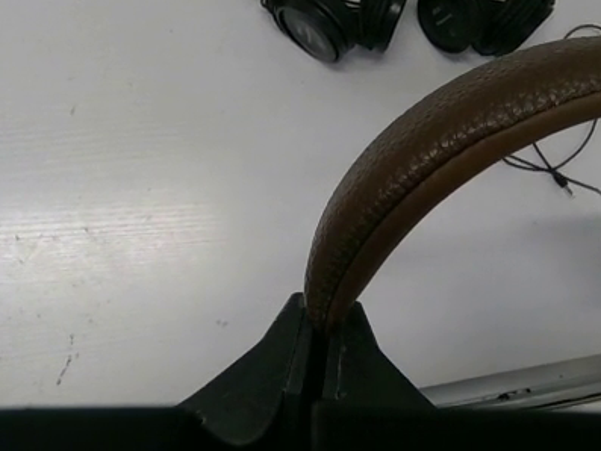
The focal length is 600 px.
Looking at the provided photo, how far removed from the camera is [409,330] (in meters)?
0.531

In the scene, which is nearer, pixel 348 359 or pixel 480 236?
pixel 348 359

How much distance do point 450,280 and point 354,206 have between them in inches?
17.84

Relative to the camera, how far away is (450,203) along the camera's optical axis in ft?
1.796

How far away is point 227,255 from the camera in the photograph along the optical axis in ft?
1.674

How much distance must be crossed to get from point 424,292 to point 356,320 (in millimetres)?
430

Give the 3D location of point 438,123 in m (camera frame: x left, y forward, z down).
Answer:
(-0.025, 0.105, -0.018)

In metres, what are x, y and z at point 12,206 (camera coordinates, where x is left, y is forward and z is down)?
(0.224, 0.485, -0.014)

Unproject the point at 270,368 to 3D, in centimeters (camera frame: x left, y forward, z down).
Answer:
(0.5, 9.5, 2.3)

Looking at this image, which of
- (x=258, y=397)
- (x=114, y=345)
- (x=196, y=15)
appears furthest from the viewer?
(x=196, y=15)

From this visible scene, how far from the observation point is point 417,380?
1.736ft

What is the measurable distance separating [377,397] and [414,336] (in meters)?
0.465

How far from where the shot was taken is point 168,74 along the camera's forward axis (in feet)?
1.688

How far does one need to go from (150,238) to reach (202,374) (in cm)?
12.0

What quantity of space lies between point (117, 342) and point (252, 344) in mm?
108

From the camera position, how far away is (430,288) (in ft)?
1.765

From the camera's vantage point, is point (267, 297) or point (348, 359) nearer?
point (348, 359)

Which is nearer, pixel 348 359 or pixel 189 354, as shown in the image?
pixel 348 359

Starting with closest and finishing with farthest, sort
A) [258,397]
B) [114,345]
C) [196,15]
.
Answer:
[258,397], [114,345], [196,15]

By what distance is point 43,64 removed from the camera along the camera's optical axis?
498 millimetres

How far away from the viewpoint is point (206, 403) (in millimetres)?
81

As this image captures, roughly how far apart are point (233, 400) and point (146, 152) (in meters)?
0.448

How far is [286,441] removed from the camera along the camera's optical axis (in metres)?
0.076
